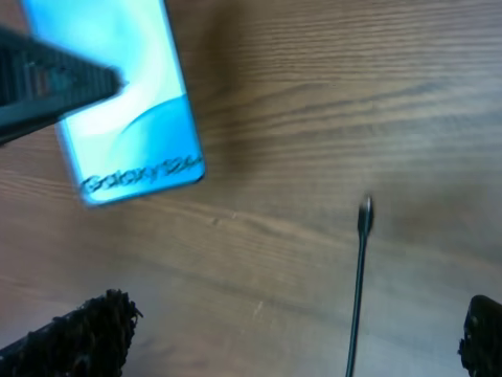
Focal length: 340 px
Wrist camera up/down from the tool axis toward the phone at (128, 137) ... Up
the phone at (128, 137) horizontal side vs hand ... Left
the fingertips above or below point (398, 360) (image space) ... Above
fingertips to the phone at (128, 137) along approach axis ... 5 inches
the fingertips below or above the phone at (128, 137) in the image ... Below
